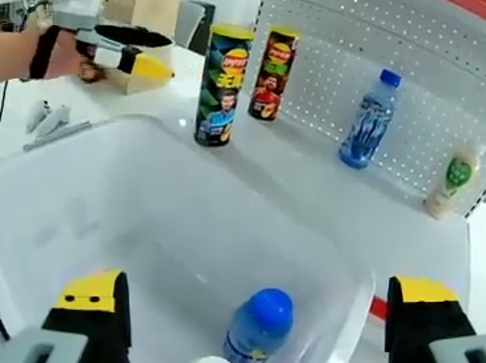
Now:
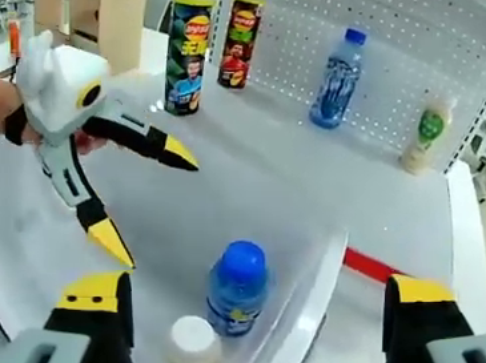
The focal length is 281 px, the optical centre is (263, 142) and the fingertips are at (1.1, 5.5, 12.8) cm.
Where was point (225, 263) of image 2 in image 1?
[250, 305]
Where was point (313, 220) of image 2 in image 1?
[339, 263]
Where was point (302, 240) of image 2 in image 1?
[327, 282]
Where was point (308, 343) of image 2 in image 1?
out of view
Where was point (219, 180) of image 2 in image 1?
[248, 220]
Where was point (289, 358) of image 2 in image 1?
out of view
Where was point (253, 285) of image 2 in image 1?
[278, 328]
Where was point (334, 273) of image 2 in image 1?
[361, 322]
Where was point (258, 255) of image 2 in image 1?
[285, 301]
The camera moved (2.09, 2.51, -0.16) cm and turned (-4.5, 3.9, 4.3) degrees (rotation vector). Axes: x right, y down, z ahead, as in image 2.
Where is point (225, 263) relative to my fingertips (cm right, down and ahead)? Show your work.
In image 1: (250, 305)
Lens distortion: too large to triangulate
Depth ≈ 24.1 cm
Right of the camera ≈ -3.5 cm
Down from the camera ≈ 11.2 cm
From the fingertips = (right, down, depth) - fingertips = (-3.5, 11.2, 24.1) - (1.1, 5.5, 12.8) = (-4.6, 5.7, 11.3) cm
Would closing now pinch that exact spot? no
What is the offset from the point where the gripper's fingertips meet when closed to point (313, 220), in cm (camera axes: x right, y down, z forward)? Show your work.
In image 1: (339, 263)
Lens distortion: too large to triangulate
Depth ≈ 29.5 cm
Right of the camera ≈ 5.4 cm
Down from the camera ≈ 8.4 cm
From the fingertips = (right, down, depth) - fingertips = (5.4, 8.4, 29.5) - (1.1, 5.5, 12.8) = (4.3, 2.9, 16.7) cm
Would closing now pinch that exact spot? no
